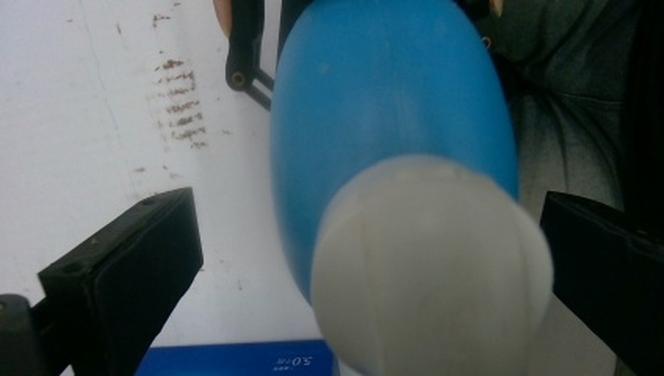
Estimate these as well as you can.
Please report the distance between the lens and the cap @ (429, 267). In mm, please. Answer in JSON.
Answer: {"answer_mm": 39}
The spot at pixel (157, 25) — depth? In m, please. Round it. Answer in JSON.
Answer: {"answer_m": 0.26}
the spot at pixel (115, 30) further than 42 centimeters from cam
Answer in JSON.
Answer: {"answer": false}
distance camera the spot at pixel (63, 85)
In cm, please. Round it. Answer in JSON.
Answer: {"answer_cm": 28}
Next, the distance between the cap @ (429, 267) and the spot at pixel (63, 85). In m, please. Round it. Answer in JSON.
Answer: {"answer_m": 0.35}
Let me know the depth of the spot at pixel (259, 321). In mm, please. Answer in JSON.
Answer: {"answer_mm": 329}
